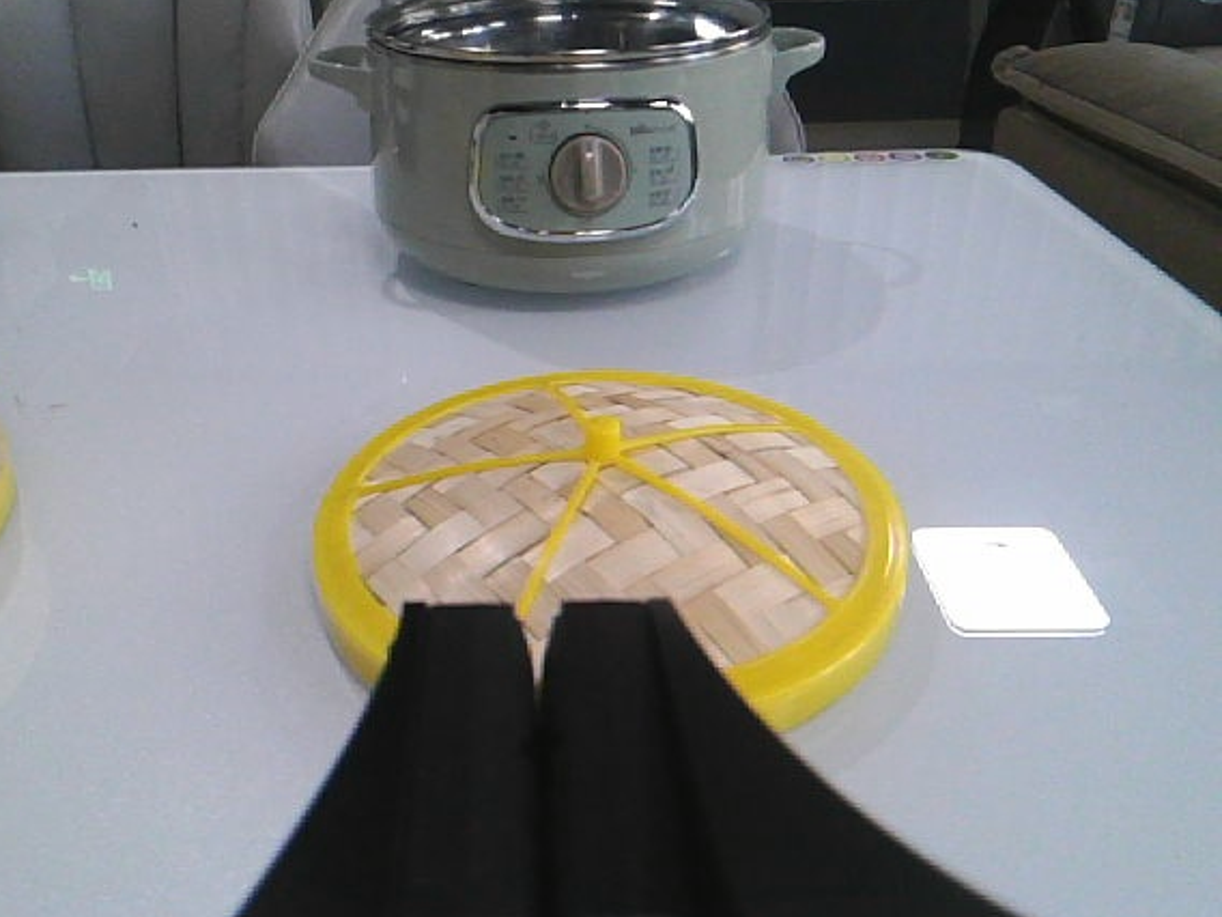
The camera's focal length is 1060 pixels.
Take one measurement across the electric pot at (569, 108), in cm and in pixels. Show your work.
Actual size ≈ 25.7 cm
Edges: (375, 13), (748, 218)
Size in the image = sqrt((748 - 375)^2 + (218 - 13)^2) = 426 px
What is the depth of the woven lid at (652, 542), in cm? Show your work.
Actual size ≈ 21.3 cm
Edges: (324, 505), (905, 572)
Size in the image = sqrt((905 - 324)^2 + (572 - 505)^2) = 585 px
Depth = focal length * actual size / size in the image = 1060 * 21.3 / 585 = 38.6 cm
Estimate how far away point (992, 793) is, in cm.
30.8
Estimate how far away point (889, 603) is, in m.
0.350
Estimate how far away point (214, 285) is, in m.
0.655
